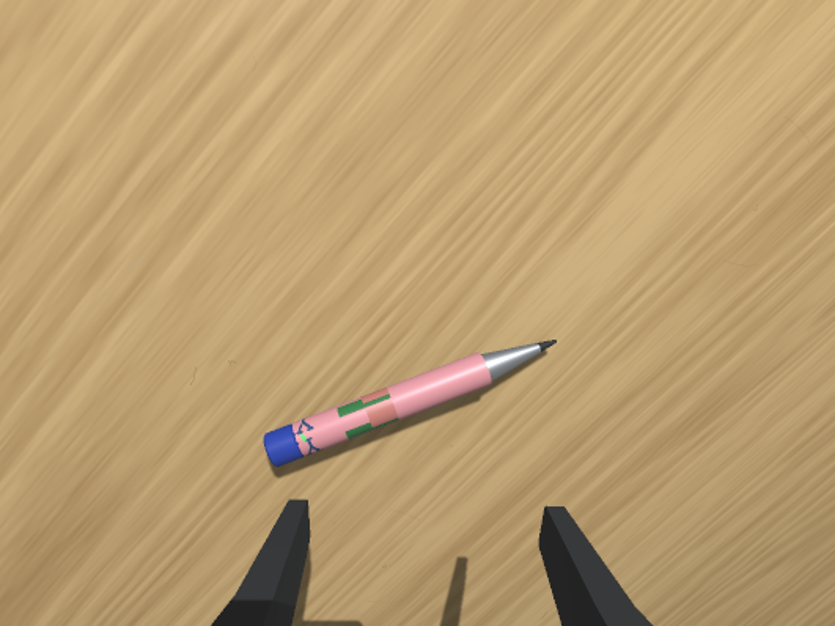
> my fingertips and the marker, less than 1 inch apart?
nope
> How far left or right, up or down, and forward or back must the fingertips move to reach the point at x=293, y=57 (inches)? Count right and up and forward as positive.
[-2.0, 5.9, 3.0]
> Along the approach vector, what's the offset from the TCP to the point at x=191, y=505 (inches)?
2.3
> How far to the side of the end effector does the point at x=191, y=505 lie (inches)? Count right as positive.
-4.5
